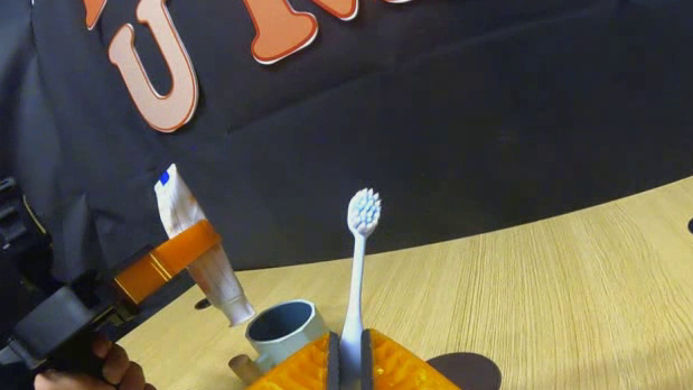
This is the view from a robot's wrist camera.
Q: What's the depth to the spot at pixel column 118, row 231?
A: 86.2 centimeters
Q: Is the spot at pixel column 521, row 254 farther from the camera than the spot at pixel column 279, row 277, or is it the other way around?
A: The spot at pixel column 279, row 277
Q: what depth is the spot at pixel column 543, row 118 at
A: 38.8 centimeters
Q: Would the spot at pixel column 100, row 93 be farther from the viewpoint than the spot at pixel column 103, row 14? Write 1 for yes and 0 for no.
A: 1
Q: Compute the norm of the vector from the spot at pixel column 58, row 245 to the spot at pixel column 521, row 254.
A: 113.2 centimeters
Q: What depth does the camera see the spot at pixel column 58, row 245 at?
A: 79.0 centimeters
Q: I'm wondering how far the spot at pixel column 103, row 14 is from the spot at pixel column 118, row 231.
A: 66.2 centimeters
